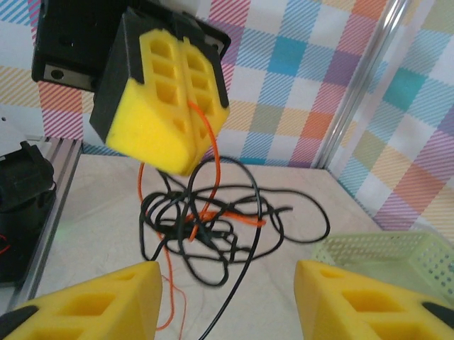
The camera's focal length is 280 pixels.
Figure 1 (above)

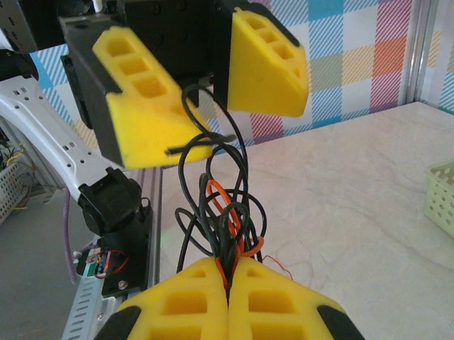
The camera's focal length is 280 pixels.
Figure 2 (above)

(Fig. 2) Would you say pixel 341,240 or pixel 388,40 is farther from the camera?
Pixel 388,40.
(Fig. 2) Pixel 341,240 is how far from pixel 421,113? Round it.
19 inches.
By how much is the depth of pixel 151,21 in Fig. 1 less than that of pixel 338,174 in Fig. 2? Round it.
17 inches.
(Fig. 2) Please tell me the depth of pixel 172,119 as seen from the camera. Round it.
4 inches.
